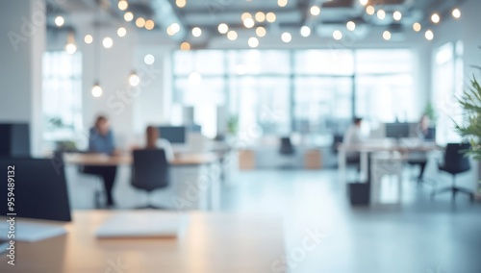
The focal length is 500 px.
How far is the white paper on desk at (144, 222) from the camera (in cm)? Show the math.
Endpoints: (98, 228), (181, 228)
Physical size ~ 33.7 cm
Apparent size = 181 - 98 = 83 px
Depth = focal length * physical size / apparent size = 500 * 33.7 / 83 = 203.0 cm
